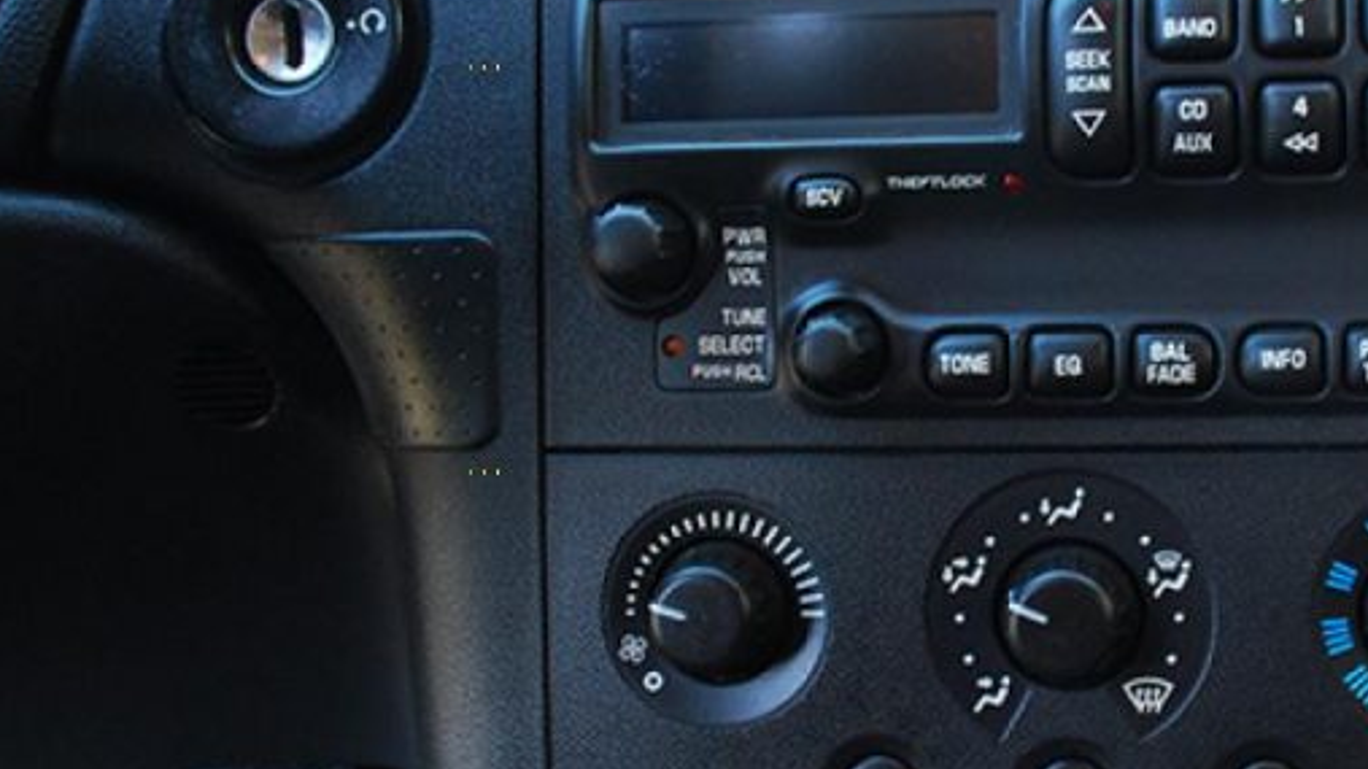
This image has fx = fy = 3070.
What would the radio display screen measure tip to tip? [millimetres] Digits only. 72
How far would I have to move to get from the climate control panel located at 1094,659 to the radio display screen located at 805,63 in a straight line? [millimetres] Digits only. 120
